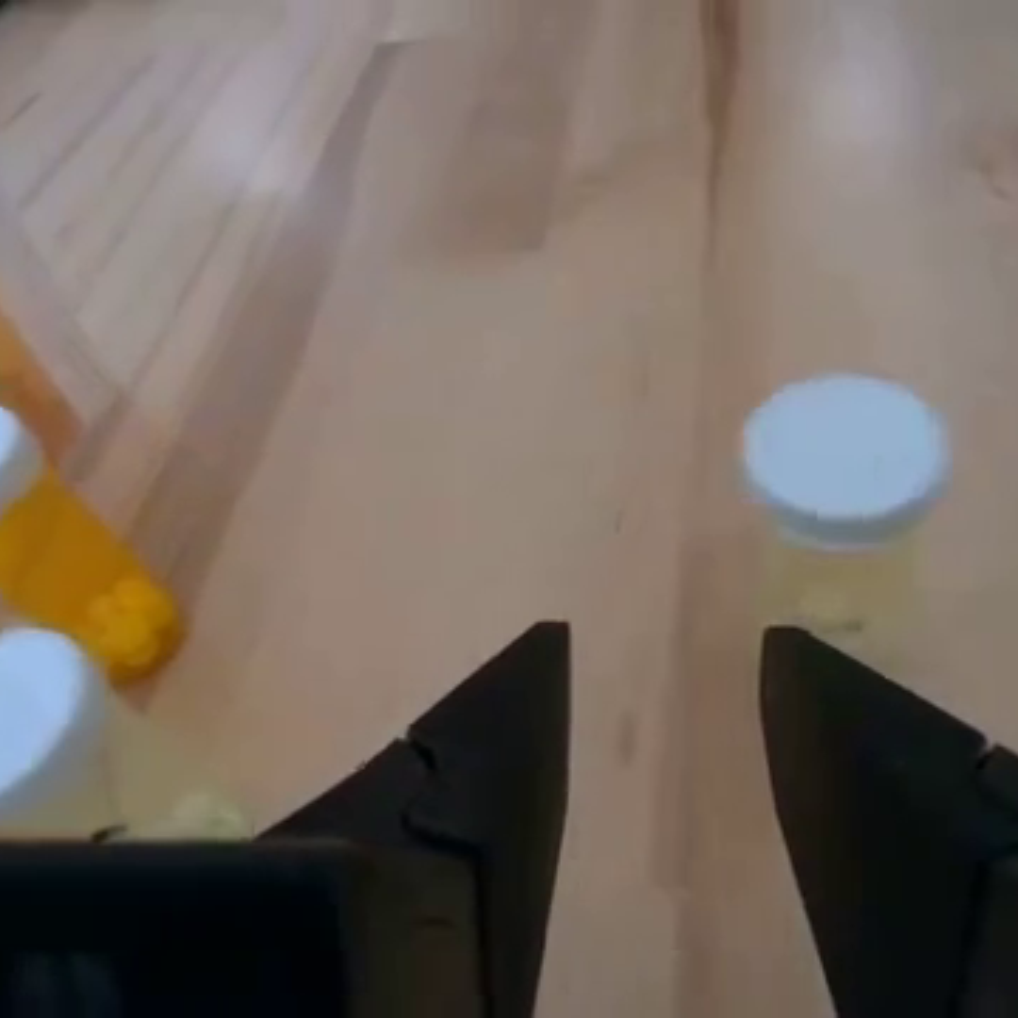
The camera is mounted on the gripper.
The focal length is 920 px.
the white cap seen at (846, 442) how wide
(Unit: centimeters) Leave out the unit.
2.6
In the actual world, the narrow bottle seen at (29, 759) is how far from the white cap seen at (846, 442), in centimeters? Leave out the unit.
11.3
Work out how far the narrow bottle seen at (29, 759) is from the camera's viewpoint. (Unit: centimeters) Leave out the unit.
11.5
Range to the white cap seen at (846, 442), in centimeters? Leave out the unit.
12.2
